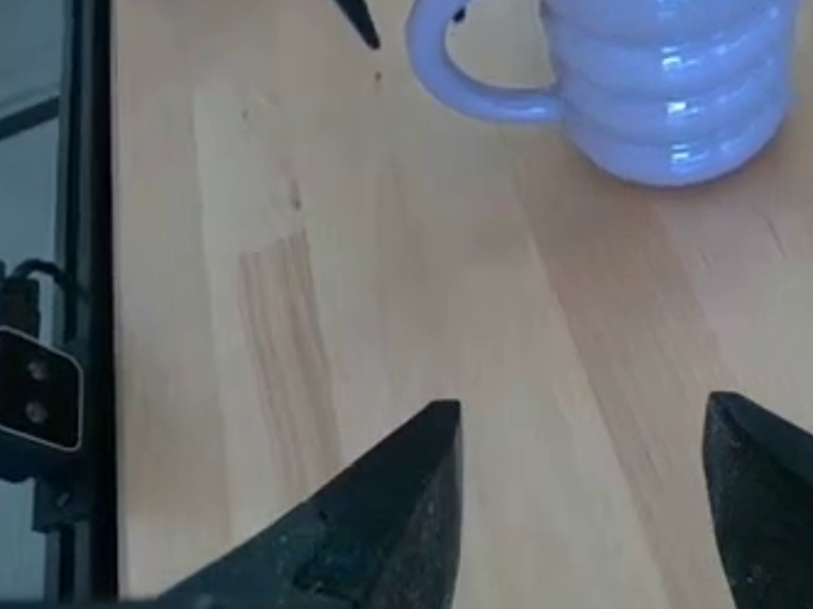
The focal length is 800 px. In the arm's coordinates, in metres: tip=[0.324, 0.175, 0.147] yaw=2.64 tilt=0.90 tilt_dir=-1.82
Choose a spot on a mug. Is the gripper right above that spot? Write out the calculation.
Mug: pixel (669, 11)
Going straight down, the gripper lands at: (698, 603)
Gap right in the image ≈ 0.018 m (measured in the arm's xy plane; from this camera angle, the point appears left of the landing spot)
Gap up in the image ≈ 0.147 m
Image right, in the arm's axes = (cos(yaw), sin(yaw)) = (cos(2.64), sin(2.64)) = (-0.877, 0.481)
Image up, in the arm's axes = (-sin(yaw), cos(yaw)) = (-0.481, -0.877)
Move = gap right * image right + gap up * image up = 0.018 * (-0.877, 0.481) + 0.147 * (-0.481, -0.877) = (-0.086, -0.120) m
New position = tip + move = (0.324, 0.175) + (-0.086, -0.120) = (0.238, 0.055) m
Distance to move = sqrt((-0.086)^2 + (-0.120)^2) = 0.148 m
Lined up (within 0.02 m)? 0.148 >= 0.02, so no
